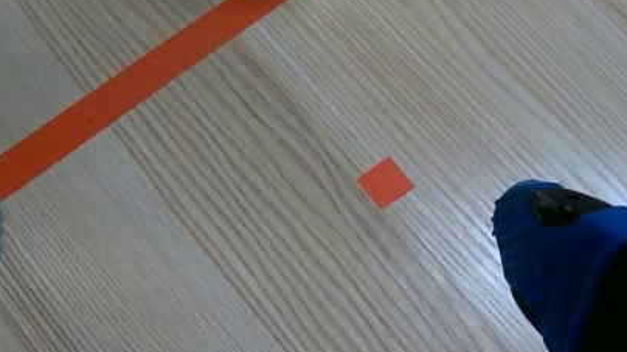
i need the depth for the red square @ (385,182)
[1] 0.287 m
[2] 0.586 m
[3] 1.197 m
[1] 0.287 m
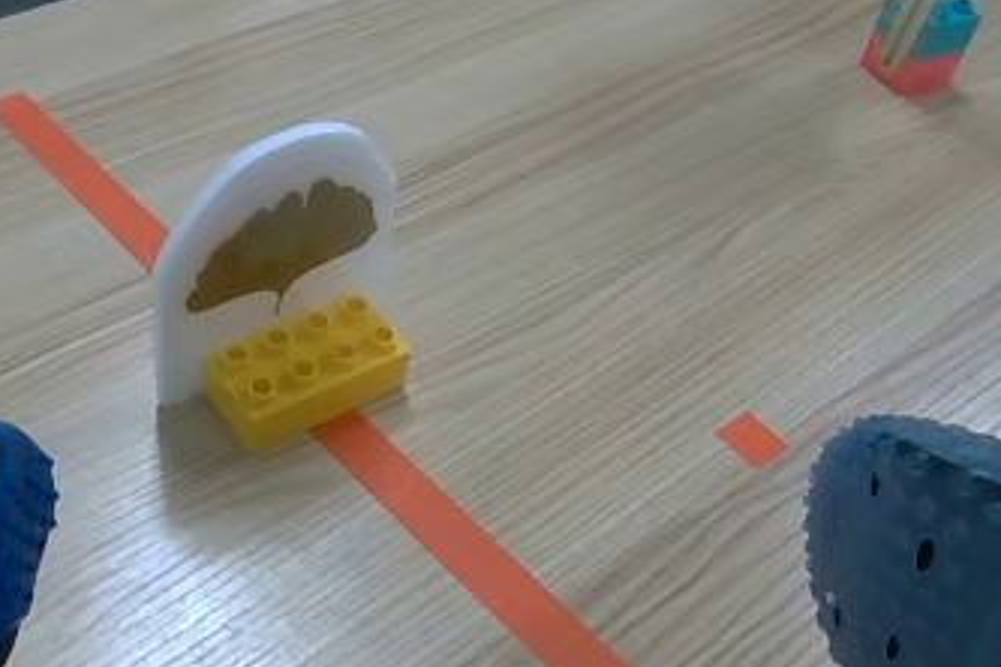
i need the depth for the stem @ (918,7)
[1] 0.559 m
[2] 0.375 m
[1] 0.559 m
